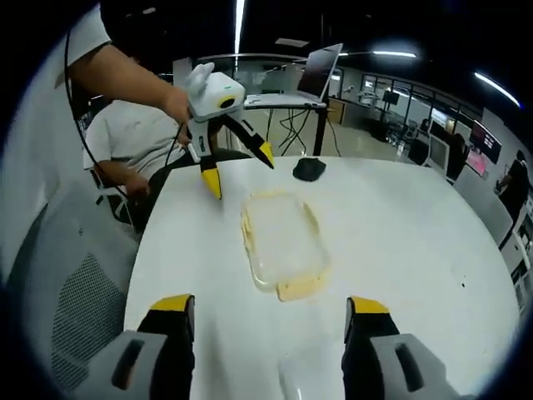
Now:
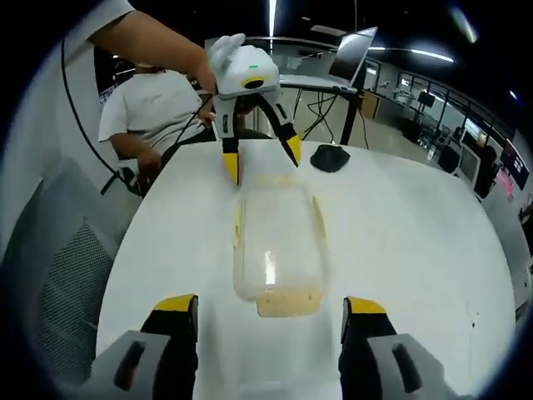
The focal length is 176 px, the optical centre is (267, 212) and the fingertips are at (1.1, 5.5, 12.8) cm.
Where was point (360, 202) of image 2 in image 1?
[342, 203]
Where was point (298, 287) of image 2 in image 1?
[306, 274]
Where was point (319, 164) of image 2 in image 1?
[301, 175]
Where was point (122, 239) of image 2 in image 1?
[135, 260]
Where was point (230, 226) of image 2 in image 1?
[237, 233]
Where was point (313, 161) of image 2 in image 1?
[295, 173]
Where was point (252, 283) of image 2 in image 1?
[269, 276]
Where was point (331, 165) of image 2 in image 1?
[312, 175]
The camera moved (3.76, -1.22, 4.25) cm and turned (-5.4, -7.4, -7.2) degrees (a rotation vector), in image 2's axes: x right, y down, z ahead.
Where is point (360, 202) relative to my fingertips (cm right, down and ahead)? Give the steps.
In image 1: (342, 203)
Lens distortion: too large to triangulate
Estimated depth ≈ 26.4 cm
Right of the camera ≈ 15.4 cm
Down from the camera ≈ -1.5 cm
From the fingertips = (right, down, depth) − fingertips = (15.4, -1.5, 26.4) − (1.1, 5.5, 12.8) = (14.3, -7.0, 13.6) cm
Would closing now pinch that exact spot? no
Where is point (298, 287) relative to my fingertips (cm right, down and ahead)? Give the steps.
In image 1: (306, 274)
Lens distortion: small
With the camera's turn undone = (306, 274) rotated by (5.4, 7.4, 7.2) degrees = (322, 263)
Disparity in x = 322 − 298 = 24 px
Pixels from centre = 322 − 267 = 55 px
Depth = (focal length × move right − pixels from centre × move ahead) ÷ disparity = (176 × 3.76 − 55 × 4.25) ÷ 24 = (661.76 − 233.75) ÷ 24 = 428.01 ÷ 24 = 17.8 cm
Right of the camera ≈ 3.4 cm
Down from the camera ≈ 8.3 cm
From the fingertips = (right, down, depth) − fingertips = (3.4, 8.3, 17.8) − (1.1, 5.5, 12.8) = (2.3, 2.8, 5.0) cm
Would closing now pinch that exact spot? no
